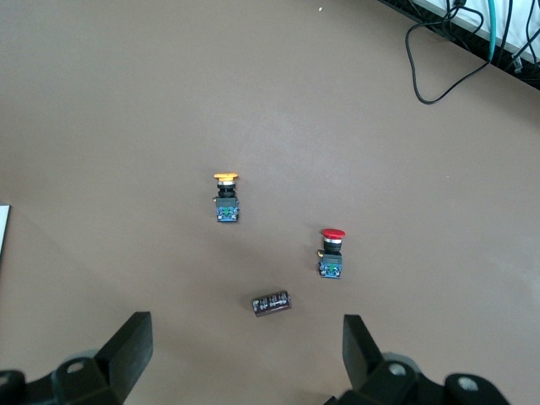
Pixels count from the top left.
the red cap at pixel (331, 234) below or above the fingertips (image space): above
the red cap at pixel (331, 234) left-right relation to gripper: right
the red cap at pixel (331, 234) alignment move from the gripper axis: right: 11.2 centimeters / down: 3.5 centimeters
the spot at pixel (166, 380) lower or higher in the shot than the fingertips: lower
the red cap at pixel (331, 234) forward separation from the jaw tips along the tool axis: 37.7 centimeters
